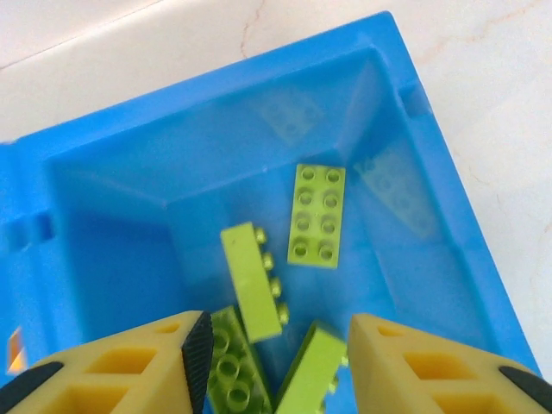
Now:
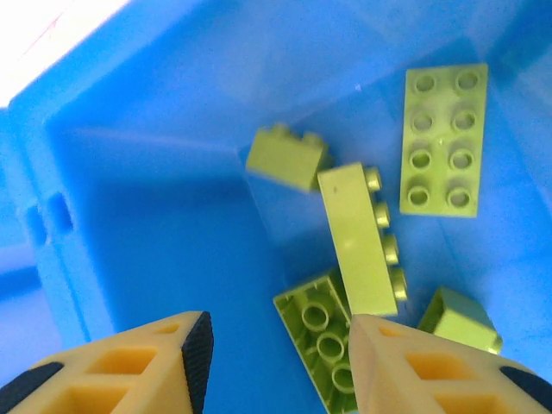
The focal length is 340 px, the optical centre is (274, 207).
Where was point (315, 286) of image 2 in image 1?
[220, 315]
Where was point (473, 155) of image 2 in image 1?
[336, 225]
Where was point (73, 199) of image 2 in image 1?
[58, 217]
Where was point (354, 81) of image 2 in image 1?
[262, 166]
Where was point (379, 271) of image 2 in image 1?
[267, 302]
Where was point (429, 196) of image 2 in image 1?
[307, 250]
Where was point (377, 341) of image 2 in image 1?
on the gripper
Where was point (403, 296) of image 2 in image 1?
[286, 319]
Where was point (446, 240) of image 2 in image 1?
[317, 284]
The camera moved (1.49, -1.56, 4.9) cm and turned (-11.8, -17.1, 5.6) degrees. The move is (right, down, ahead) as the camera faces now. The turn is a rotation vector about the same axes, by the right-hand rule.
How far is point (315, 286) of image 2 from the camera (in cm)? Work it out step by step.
In image 1: (220, 315)
Lens distortion: small
Without the rotation = (220, 315) rotated by (11.8, 17.1, -5.6) degrees = (330, 241)
Parallax in y = 241 - 286 = -45 px
Pixels from centre = 241 - 207 = 34 px
Depth = (focal length * move down - pixels from centre * move ahead) / parallax = (340 * (-1.56) - 34 * 4.9) / (-45) = (-530.4 - 166.6) / (-45) = -697 / (-45) = 15.5 cm
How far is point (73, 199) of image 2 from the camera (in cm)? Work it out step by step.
In image 1: (58, 217)
Lens distortion: small
Without the rotation = (58, 217) rotated by (11.8, 17.1, -5.6) degrees = (178, 163)
Parallax in x = 178 - 73 = 105 px
Pixels from centre = 178 - 274 = -96 px
Depth = (focal length * move right - pixels from centre * move ahead) / parallax = (340 * 1.49 - (-96) * 4.9) / 105 = (506.6 - (-470.4)) / 105 = 977 / 105 = 9.3 cm
